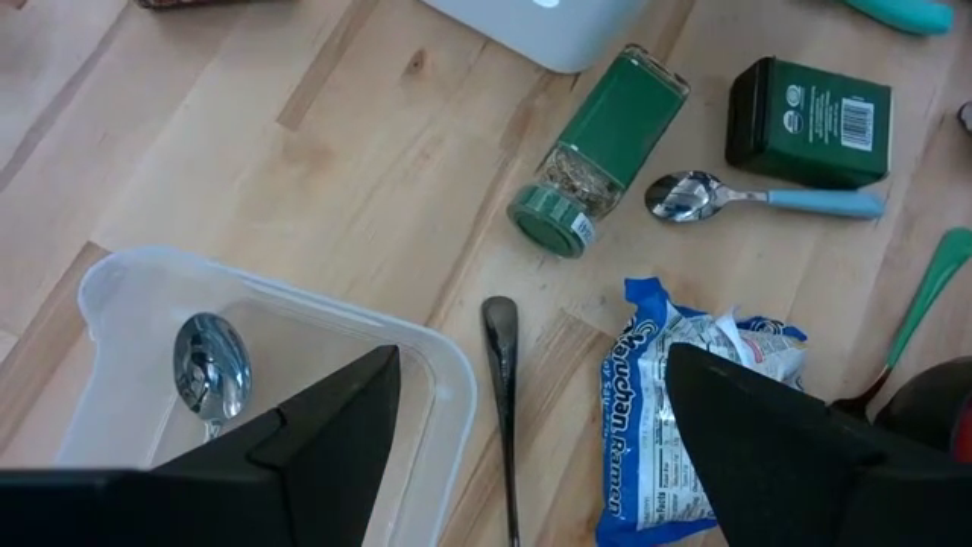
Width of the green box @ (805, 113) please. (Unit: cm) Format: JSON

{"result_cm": 9.0}

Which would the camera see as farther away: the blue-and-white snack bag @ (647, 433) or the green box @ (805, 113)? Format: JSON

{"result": "green box"}

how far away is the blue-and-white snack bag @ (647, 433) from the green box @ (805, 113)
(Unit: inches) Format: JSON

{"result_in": 7.9}

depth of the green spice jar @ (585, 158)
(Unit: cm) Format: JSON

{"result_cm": 23.4}

